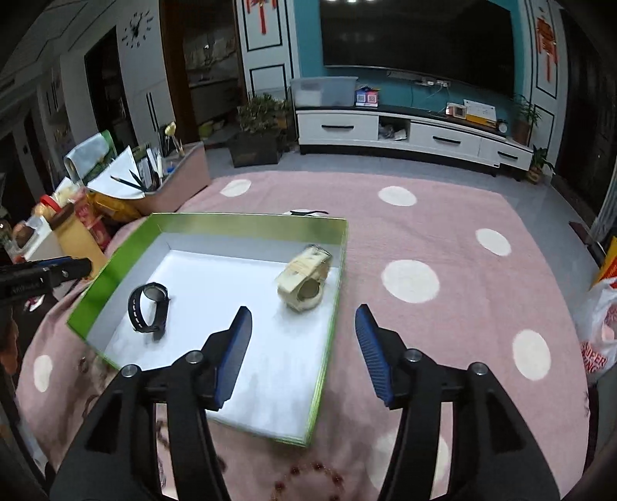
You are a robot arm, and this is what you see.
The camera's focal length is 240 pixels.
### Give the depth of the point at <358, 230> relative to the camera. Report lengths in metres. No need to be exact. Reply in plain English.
From the lens, the point at <358, 230> is about 0.34 metres away.

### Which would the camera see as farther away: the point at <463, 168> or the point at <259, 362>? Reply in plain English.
Of the point at <463, 168> and the point at <259, 362>, the camera is farther from the point at <463, 168>.

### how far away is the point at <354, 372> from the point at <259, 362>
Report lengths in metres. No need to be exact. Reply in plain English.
From the point at <259, 362> to the point at <354, 372> it is 0.09 metres.

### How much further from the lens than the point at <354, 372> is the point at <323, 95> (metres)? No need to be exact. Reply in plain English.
From the camera, the point at <323, 95> is more distant than the point at <354, 372> by 1.25 metres.

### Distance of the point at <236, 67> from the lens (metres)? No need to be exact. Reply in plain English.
The depth of the point at <236, 67> is 2.88 metres.

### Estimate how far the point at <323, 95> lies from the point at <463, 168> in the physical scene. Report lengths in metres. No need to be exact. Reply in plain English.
The distance separating the point at <463, 168> and the point at <323, 95> is roughly 1.24 metres.

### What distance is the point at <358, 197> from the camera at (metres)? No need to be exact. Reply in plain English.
From the lens, the point at <358, 197> is about 0.41 metres away.

